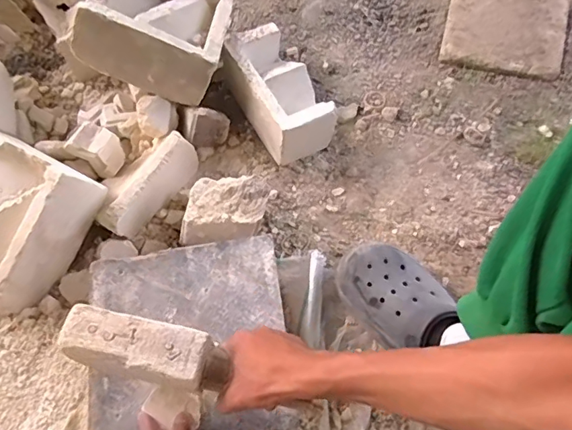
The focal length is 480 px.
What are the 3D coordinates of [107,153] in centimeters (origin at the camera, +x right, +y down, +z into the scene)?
(-26.9, -9.3, 72.8)

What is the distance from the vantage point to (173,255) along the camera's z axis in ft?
2.103

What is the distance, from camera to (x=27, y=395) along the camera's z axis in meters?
0.585

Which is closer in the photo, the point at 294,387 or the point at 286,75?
the point at 294,387

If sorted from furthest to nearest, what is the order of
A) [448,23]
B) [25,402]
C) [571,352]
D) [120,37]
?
[448,23] → [120,37] → [25,402] → [571,352]

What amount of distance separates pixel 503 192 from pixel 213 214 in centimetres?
46.0

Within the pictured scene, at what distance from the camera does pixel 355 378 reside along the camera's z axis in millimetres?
401

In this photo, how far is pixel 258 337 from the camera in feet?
1.583

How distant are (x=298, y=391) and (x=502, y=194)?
0.512 metres

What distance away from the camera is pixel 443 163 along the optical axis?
0.796m

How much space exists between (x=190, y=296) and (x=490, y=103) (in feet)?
1.952

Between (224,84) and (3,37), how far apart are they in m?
0.403

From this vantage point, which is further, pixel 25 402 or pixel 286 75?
pixel 286 75

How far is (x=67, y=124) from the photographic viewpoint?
819mm

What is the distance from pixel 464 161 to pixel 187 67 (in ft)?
1.524

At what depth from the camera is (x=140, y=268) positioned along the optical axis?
24.94 inches

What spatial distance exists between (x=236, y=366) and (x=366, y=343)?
26.5cm

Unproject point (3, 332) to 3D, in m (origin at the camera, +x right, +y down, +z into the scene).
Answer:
(-0.378, 0.157, 0.642)

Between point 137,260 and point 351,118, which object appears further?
point 351,118

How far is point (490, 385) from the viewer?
346mm

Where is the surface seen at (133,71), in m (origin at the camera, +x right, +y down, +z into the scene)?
(-0.228, -0.214, 0.726)

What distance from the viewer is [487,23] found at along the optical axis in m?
0.839

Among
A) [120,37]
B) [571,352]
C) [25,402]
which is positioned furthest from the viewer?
[120,37]
